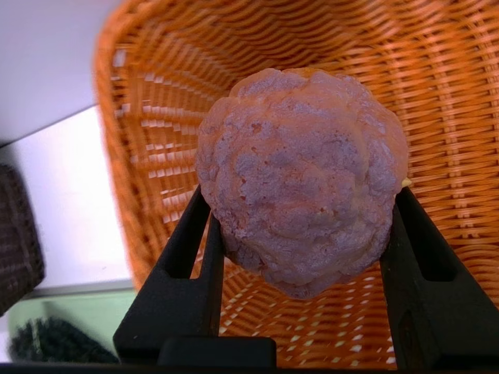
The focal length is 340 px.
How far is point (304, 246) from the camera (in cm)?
9.6
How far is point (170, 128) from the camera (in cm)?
19.6
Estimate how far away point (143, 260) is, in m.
0.173
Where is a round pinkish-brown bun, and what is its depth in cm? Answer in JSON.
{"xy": [303, 154], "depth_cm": 8.9}
